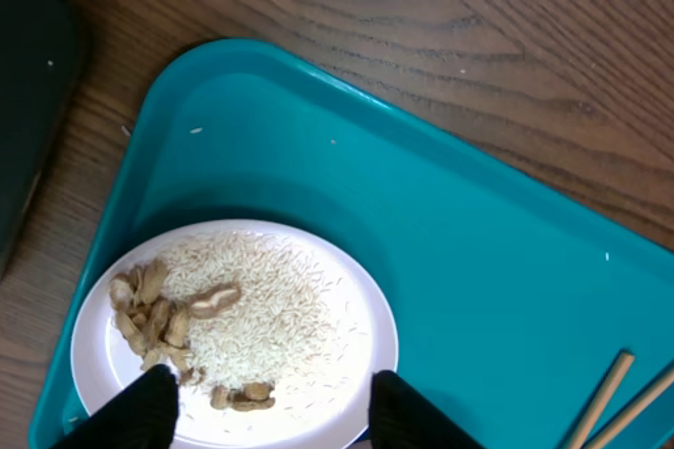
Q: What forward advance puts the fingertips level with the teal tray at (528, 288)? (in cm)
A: 14.9
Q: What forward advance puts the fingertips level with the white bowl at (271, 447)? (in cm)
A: 12.3
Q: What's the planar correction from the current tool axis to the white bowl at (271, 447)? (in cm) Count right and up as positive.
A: [-0.2, -18.0]
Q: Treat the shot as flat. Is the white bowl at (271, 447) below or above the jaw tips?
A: below
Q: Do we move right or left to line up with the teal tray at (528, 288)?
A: right
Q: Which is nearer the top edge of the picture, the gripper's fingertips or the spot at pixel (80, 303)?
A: the spot at pixel (80, 303)
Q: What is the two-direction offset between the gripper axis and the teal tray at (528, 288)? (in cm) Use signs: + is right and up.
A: [15.7, -7.1]
